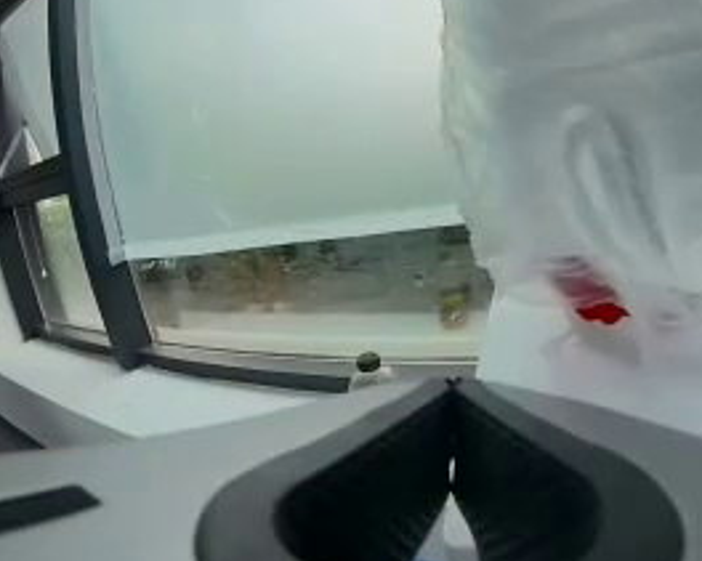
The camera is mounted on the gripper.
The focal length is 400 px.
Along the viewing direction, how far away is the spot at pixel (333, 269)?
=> ~1.38 metres
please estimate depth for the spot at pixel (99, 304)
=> ~1.39 metres
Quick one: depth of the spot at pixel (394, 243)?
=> ~1.23 metres
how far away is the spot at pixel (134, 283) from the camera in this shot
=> ~1.44 metres
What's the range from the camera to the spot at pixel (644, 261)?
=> ~0.13 metres
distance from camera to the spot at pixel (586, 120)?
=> ~0.11 metres
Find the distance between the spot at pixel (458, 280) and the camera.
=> ~1.15 metres
